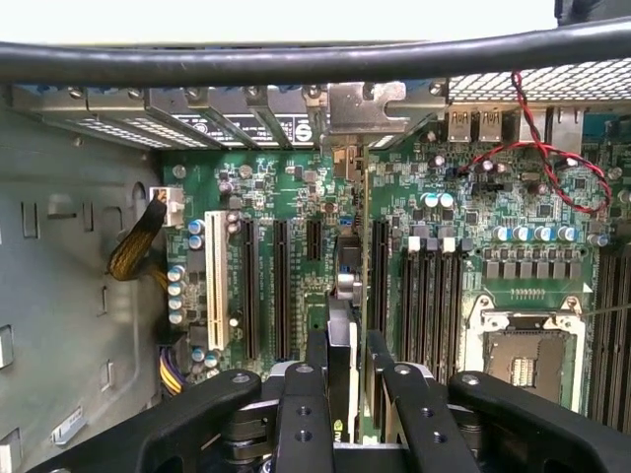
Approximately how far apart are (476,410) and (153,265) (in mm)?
201

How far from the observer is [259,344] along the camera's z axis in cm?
25.0

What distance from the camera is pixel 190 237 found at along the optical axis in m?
0.242

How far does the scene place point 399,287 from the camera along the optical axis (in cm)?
24.7

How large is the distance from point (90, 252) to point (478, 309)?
22.3 centimetres

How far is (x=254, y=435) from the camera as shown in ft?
0.323

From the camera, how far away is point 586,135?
0.232m

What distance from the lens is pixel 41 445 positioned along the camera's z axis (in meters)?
0.151

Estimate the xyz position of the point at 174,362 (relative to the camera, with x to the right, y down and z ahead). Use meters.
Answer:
(-0.083, 0.072, 0.228)

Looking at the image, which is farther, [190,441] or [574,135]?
[574,135]

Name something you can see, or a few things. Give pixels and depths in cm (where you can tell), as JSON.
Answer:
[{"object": "gpu", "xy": [346, 284]}, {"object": "motherboard", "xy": [463, 218], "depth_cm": 24.2}]

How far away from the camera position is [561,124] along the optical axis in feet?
0.675

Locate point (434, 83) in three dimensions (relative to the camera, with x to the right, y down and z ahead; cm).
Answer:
(4.0, -5.2, 12.8)

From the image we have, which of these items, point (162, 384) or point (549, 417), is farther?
point (162, 384)

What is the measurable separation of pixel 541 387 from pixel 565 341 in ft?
0.111

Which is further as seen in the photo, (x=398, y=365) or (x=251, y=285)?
(x=251, y=285)

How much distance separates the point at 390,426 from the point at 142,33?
11.0cm

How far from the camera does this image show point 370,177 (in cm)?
24.1
